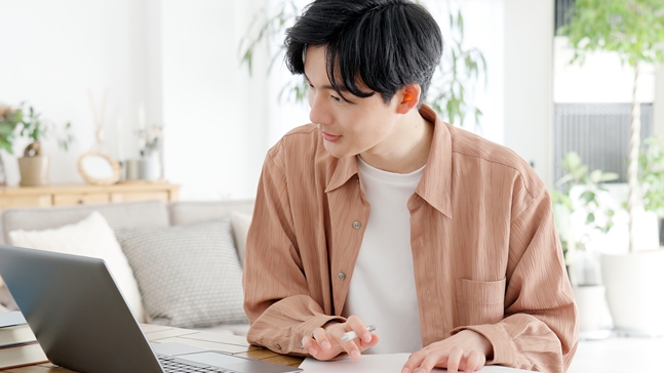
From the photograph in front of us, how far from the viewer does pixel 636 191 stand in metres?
5.05

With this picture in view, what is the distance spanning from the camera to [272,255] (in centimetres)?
156

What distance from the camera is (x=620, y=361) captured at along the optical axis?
170 inches

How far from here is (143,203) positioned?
378 cm

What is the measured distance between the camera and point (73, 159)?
5317 millimetres

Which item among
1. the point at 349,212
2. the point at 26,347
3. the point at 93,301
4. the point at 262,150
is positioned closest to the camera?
the point at 93,301

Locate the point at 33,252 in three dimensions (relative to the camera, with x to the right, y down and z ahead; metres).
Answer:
(-0.39, 0.09, 1.14)

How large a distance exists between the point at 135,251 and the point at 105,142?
220 cm

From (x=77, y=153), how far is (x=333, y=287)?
407 centimetres

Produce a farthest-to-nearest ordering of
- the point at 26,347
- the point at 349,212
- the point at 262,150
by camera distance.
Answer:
the point at 262,150 > the point at 349,212 > the point at 26,347

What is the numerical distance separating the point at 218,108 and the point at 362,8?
434 cm

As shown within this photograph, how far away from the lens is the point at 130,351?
1.08 meters

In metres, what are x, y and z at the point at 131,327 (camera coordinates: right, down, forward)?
(-0.24, 0.17, 1.05)

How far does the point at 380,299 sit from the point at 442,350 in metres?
0.39

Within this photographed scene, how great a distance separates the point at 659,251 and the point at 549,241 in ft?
12.2

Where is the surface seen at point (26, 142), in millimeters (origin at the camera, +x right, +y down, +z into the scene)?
(-1769, -253, 5109)

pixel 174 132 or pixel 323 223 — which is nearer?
pixel 323 223

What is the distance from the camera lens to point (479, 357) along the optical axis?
1.21 m

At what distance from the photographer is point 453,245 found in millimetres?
1505

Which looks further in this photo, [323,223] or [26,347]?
[323,223]

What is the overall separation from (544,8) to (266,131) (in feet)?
6.17

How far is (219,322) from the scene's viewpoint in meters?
3.45

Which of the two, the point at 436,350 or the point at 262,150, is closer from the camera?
the point at 436,350
